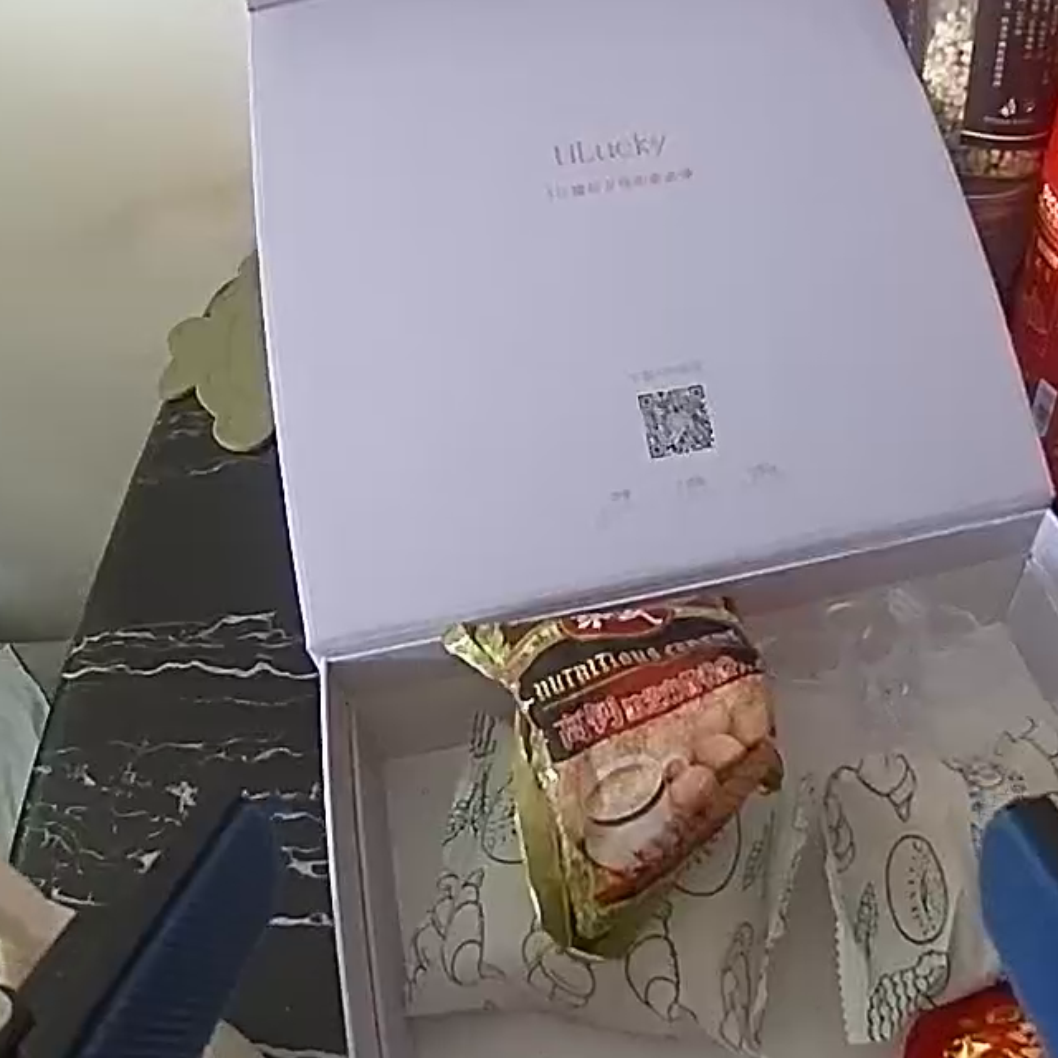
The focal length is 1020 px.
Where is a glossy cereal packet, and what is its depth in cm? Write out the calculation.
Position in the image: (640, 708)
Edge pixels: (516, 796), (771, 709)
Size in pixels = sqrt((771 - 516)**2 + (796 - 709)**2) = 269 px
Actual size ~ 6.3 cm
Depth = focal length * actual size / size in pixels = 1020 * 6.3 / 269 = 23.9 cm
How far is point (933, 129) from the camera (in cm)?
31.7
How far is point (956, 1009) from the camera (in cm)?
23.2
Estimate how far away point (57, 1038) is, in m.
0.066
